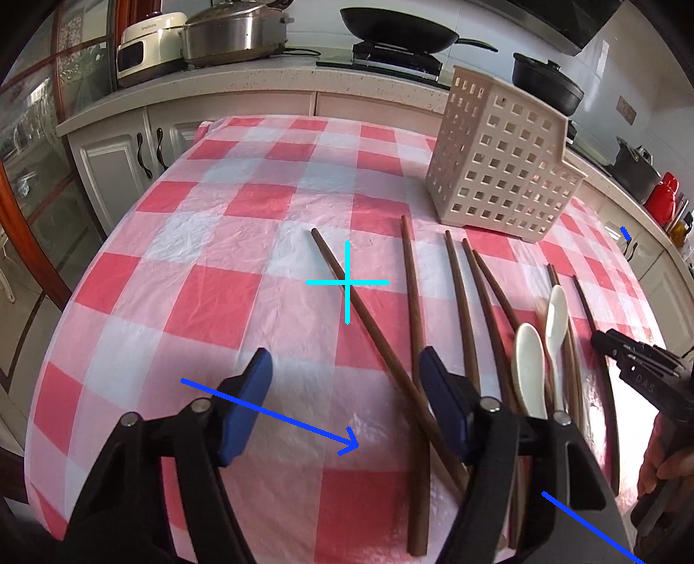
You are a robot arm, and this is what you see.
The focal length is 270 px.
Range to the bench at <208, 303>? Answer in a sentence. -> Looking through the camera, the bench at <208, 303> is about 16.0 centimeters away.
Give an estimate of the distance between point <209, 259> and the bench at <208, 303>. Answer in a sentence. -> Measured point to point, point <209, 259> and the bench at <208, 303> are 4.0 centimeters apart.
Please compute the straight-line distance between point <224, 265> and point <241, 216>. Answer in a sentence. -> A string stretched from point <224, 265> to point <241, 216> would measure 5.7 centimeters.
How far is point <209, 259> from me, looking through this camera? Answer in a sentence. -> Looking through the camera, point <209, 259> is about 18.2 centimeters away.
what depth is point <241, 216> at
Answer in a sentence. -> The distance between the lens and point <241, 216> is 21.5 centimeters.
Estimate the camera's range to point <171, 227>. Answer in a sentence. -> The image puts point <171, 227> at a depth of 20.0 centimeters.
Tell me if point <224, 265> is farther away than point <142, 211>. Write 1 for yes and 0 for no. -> 0
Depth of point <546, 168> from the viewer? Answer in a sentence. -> In this image, the depth of point <546, 168> is roughly 17.6 centimeters.
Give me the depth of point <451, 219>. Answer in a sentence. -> From the viewpoint of this photo, point <451, 219> is 23.6 centimeters away.
